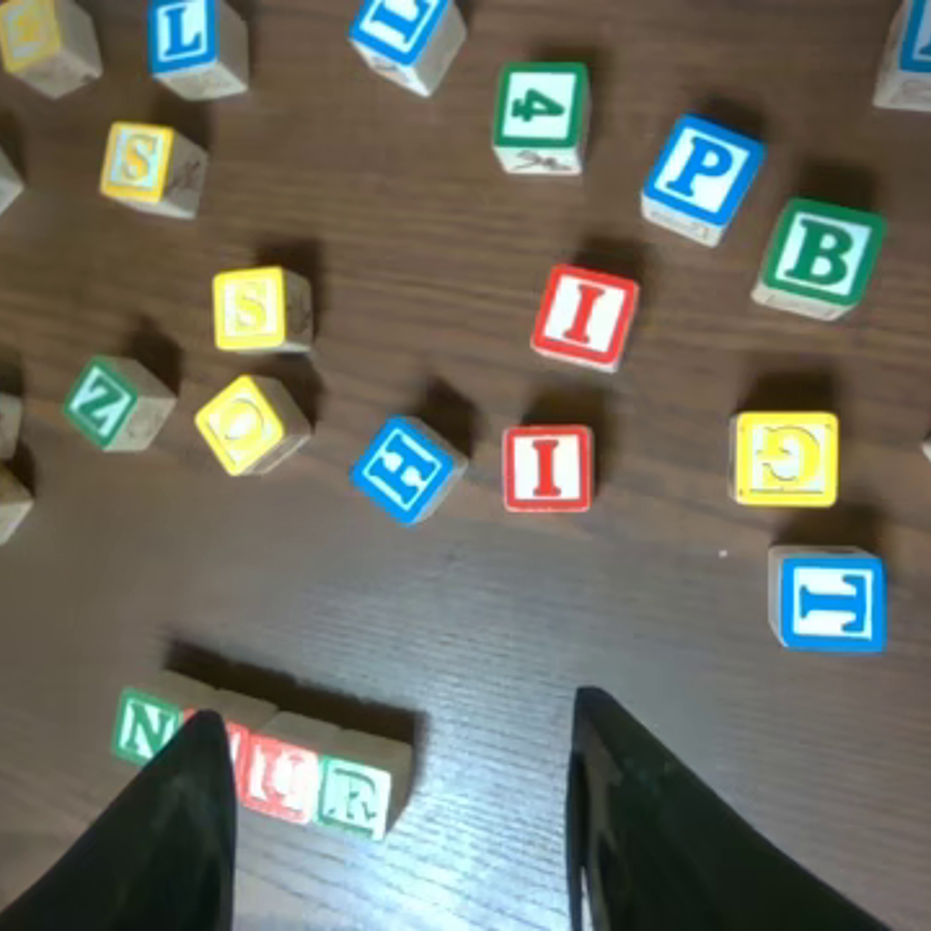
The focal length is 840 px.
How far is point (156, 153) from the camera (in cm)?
34.0
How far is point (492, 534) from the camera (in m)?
0.332
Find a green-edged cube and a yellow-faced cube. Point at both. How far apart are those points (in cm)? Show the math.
Green-edged cube: pixel (826, 244), depth ≈ 26.6 cm
Yellow-faced cube: pixel (784, 440), depth ≈ 27.1 cm
Gap in the image plane ≈ 6.4 cm
Depth gap = 27.1 - 26.6 = 0.5 cm
Distance = √(gap in the image plane² + depth gap²) = √(6.4² + 0.5²) = 6.4 cm
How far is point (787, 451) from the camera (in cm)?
27.1
